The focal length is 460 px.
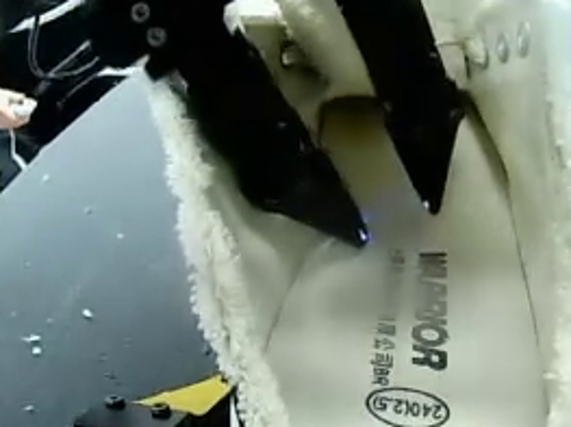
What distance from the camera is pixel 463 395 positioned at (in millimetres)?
91

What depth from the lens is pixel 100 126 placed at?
12.74 inches

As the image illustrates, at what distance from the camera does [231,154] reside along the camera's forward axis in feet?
0.40

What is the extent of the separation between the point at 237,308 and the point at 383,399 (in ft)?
0.13

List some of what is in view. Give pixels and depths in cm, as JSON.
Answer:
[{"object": "cream insole", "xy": [409, 354], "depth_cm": 10.6}]

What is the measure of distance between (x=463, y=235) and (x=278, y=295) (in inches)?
2.31

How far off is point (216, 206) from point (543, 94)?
0.08 metres

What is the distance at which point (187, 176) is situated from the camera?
0.10 m

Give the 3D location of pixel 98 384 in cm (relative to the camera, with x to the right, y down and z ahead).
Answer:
(-6.4, 5.3, 13.3)

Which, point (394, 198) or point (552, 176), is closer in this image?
point (552, 176)

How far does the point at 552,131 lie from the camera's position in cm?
8.5

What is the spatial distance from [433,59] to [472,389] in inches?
3.20

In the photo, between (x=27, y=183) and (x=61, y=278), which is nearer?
(x=61, y=278)

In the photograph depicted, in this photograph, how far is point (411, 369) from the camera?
0.333 feet

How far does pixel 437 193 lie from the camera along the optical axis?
13.9 cm

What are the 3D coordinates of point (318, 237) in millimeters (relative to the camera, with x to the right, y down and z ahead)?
(10, 7, 144)

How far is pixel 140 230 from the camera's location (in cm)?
20.4

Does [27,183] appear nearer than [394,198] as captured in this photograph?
No
